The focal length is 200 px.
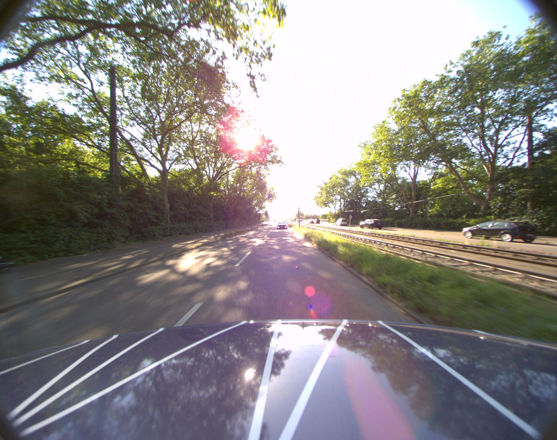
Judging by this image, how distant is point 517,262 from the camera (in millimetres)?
6221

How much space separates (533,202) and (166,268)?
27.7 m

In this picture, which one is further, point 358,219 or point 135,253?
point 358,219

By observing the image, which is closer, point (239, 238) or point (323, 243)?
point (323, 243)

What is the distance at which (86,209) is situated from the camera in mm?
9707

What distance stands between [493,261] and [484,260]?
26 centimetres

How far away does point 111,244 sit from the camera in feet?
37.1

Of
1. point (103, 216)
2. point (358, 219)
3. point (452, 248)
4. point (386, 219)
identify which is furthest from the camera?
point (358, 219)

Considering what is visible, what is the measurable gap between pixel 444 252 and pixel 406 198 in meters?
28.5

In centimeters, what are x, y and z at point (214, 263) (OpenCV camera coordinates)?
(-269, 169, 807)

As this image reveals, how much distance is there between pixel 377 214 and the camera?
4402 centimetres

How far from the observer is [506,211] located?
830 inches

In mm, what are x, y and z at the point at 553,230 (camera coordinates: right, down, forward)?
(21329, 671, 15240)

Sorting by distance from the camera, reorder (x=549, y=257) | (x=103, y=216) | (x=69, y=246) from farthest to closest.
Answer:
(x=103, y=216) → (x=69, y=246) → (x=549, y=257)

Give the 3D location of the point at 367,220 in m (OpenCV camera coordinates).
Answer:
(20.90, -0.52, 46.35)

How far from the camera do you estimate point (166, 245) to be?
13.6 meters

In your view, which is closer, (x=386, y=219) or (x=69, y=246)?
(x=69, y=246)

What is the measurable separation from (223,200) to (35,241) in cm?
2998

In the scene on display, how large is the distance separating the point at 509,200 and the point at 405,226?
13.3m

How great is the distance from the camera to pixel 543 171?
15.2 m

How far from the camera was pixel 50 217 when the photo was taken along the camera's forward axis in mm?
8166

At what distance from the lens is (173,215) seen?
61.4ft

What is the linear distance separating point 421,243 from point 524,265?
6.12 meters
